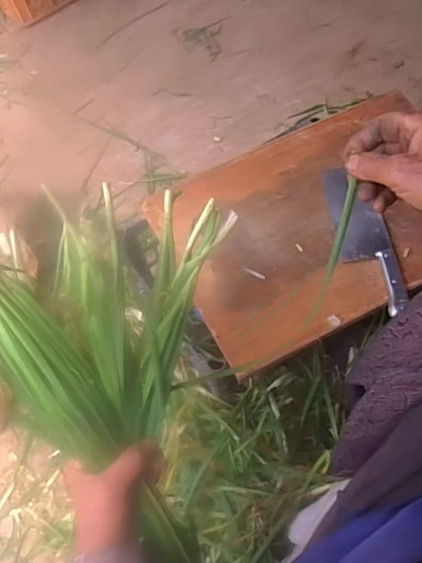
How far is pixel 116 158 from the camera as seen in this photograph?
128.8cm

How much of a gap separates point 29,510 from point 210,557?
1.233 feet

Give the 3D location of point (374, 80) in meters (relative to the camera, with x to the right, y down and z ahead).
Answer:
(0.473, -0.577, 1.342)

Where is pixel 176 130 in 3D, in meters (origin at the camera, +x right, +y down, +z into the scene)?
(-0.090, -0.408, 1.300)

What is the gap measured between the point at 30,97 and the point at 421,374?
139.7 cm

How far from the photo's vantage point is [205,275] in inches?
27.69

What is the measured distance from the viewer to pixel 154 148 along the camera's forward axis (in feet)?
4.24

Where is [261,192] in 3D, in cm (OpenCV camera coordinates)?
(8.5, -14.6, 77.3)

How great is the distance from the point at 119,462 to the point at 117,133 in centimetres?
109.8

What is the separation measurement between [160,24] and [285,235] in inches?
43.04

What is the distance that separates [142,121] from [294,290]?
34.03 inches

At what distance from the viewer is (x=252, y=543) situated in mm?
662

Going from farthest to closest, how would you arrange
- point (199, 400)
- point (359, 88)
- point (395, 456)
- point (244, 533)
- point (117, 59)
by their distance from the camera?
point (117, 59), point (359, 88), point (199, 400), point (244, 533), point (395, 456)

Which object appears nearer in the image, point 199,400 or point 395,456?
point 395,456

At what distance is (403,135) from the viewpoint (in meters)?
0.38

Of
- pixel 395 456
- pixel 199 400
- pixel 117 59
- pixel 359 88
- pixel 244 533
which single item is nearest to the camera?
pixel 395 456

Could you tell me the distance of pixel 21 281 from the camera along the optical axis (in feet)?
1.31

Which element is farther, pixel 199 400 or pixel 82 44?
pixel 82 44

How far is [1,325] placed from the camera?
0.38m

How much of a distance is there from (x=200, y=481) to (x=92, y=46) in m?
1.35

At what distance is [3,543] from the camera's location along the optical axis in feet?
2.73

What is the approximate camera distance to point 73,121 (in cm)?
137.4

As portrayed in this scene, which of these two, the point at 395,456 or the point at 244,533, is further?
the point at 244,533
